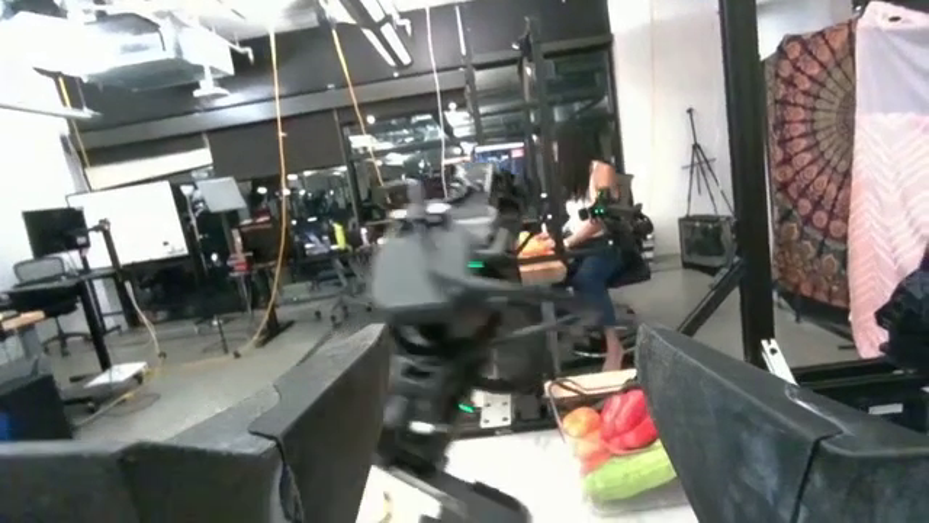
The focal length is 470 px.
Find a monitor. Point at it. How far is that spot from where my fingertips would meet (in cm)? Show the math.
Where the fingertips would meet: at (513, 348), depth ≈ 11.0 cm
Monitor: at (55, 225), depth ≈ 305.4 cm
Ahead = object depth - fingertip depth = 305.4 - 11.0 = 294.4 cm
Right of the fingertips ≈ -272.5 cm
Down from the fingertips ≈ -28.4 cm
Straight-line distance = sqrt(ahead^2 + right^2 + down^2) = sqrt(294.4^2 + (-272.5)^2 + (-28.4)^2) = 402.2 cm
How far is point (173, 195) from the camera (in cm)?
429.2
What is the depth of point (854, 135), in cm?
252.8
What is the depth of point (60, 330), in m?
4.526
